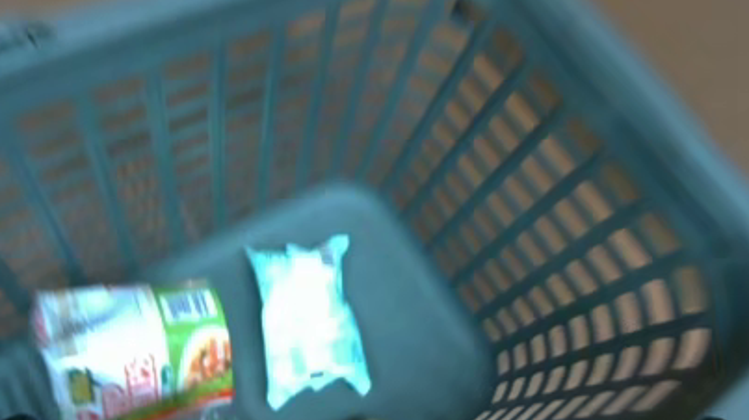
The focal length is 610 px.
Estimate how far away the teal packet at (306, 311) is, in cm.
46.0
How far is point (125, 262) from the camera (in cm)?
41.5
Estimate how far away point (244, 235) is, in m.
0.488
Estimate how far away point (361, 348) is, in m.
0.460
